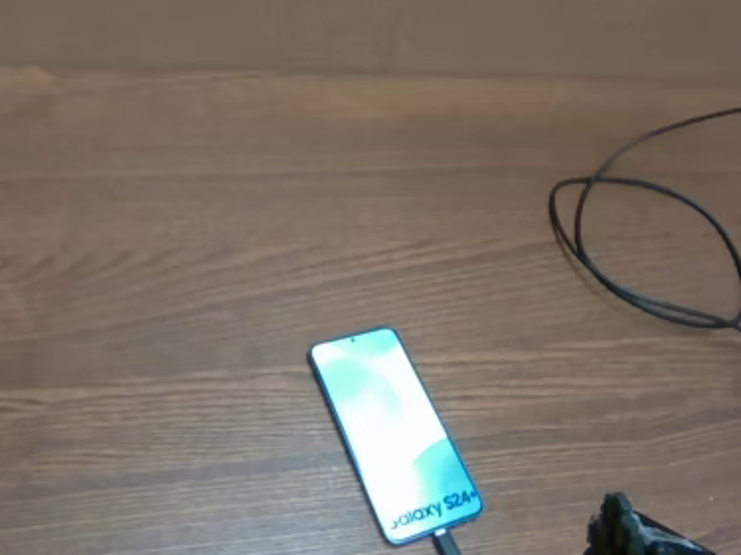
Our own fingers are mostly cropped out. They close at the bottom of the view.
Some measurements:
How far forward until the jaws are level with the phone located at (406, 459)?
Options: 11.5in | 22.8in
11.5in
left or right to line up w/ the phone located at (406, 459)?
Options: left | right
right
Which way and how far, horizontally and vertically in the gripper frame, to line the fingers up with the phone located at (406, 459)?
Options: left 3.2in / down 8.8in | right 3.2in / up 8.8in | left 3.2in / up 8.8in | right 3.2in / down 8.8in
right 3.2in / down 8.8in
